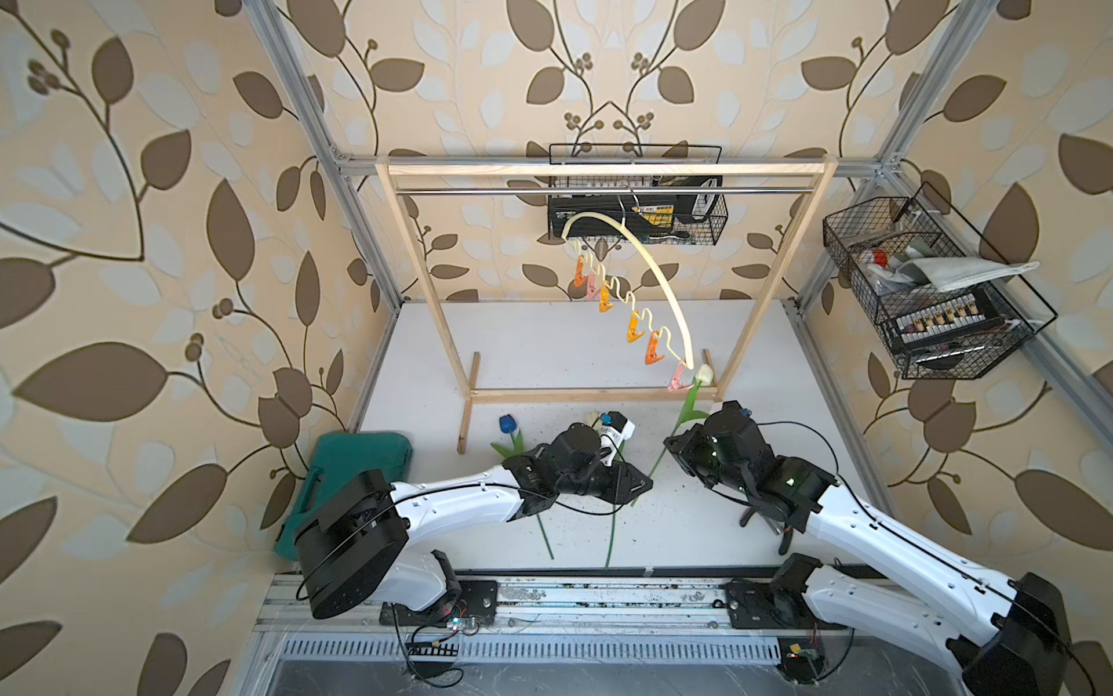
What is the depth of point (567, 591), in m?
0.77
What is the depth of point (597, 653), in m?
0.71
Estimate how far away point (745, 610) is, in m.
0.74
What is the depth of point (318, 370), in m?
0.92
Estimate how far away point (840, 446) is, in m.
0.96
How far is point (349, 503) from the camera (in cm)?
44.9
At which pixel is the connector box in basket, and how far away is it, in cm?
(911, 326), 70.9 cm
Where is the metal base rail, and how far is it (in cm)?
(555, 603), 76.7 cm
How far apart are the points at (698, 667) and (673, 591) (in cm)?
11.4
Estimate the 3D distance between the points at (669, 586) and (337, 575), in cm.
58.5
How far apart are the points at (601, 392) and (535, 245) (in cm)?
41.8
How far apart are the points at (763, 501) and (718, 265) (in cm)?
75.7
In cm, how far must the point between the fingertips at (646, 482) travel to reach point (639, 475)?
4.6
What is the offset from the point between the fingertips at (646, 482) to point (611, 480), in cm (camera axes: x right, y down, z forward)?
-6.8, -2.7, -7.4
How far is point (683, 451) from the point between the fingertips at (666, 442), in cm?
11.1
